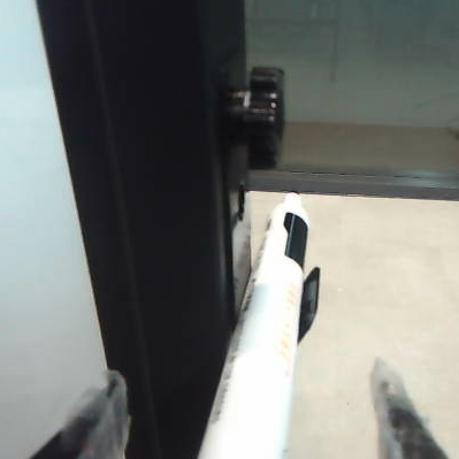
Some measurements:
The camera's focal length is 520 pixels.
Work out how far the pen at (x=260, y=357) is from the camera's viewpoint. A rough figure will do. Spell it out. Eleven centimetres.
